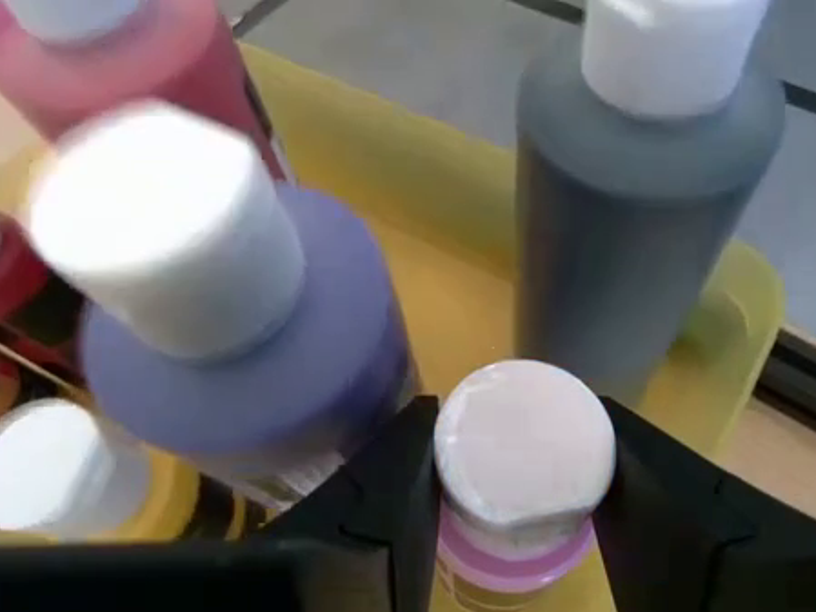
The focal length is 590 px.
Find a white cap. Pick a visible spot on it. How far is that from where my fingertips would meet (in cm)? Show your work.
Where the fingertips would meet: at (520, 423), depth ≈ 10.9 cm
White cap: at (160, 224), depth ≈ 6.7 cm
Forward = object depth − fingertip depth = 6.7 − 10.9 = -4.2 cm
Right of the fingertips ≈ -4.5 cm
Down from the fingertips ≈ -3.0 cm
Distance = √(forward² + right² + down²) = √((-4.2)² + (-4.5)² + (-3.0)²) = 6.8 cm
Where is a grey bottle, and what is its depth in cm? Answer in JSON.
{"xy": [640, 166], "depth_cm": 9.9}
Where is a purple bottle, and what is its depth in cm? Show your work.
Location: (244, 344)
Edges: (126, 429), (292, 187)
Apparent size = √((292 − 126)² + (429 − 187)²) = 293 px
Actual size ≈ 4.5 cm
Distance = focal length × actual size ÷ apparent size = 590 × 4.5 ÷ 293 = 9.1 cm
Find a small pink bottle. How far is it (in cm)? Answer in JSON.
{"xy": [75, 55], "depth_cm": 11.9}
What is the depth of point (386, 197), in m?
0.259
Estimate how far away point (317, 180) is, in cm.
28.1
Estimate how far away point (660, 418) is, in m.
0.214
